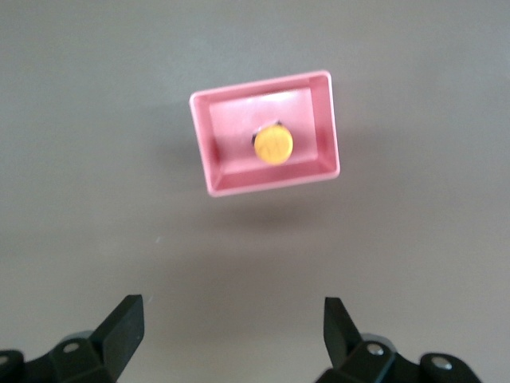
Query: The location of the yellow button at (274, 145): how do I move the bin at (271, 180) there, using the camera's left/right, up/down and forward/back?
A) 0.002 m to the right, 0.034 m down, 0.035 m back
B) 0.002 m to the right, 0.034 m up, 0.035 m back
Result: B) 0.002 m to the right, 0.034 m up, 0.035 m back
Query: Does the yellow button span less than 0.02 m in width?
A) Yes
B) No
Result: B) No
